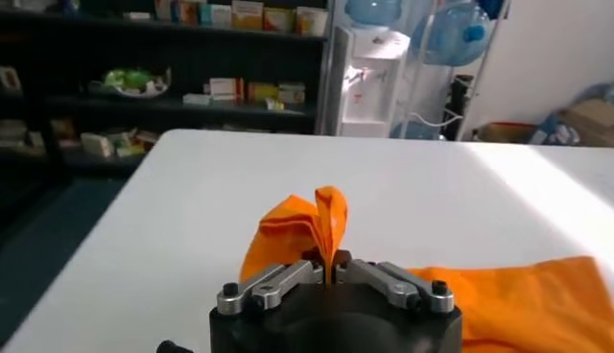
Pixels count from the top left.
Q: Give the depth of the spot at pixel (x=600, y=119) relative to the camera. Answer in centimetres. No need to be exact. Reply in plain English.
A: In camera coordinates, the spot at pixel (x=600, y=119) has a depth of 187 centimetres.
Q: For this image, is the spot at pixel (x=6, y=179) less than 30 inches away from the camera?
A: No.
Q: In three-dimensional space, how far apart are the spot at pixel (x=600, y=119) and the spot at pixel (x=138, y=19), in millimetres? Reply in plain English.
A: The 3D distance between the spot at pixel (x=600, y=119) and the spot at pixel (x=138, y=19) comes to 2617 millimetres.
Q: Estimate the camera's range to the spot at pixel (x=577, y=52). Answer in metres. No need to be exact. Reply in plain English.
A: The spot at pixel (x=577, y=52) is at a depth of 1.93 metres.
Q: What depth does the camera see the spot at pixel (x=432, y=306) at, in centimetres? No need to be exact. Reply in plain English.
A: The range from the camera to the spot at pixel (x=432, y=306) is 16 centimetres.
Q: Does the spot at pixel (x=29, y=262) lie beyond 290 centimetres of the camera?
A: No.
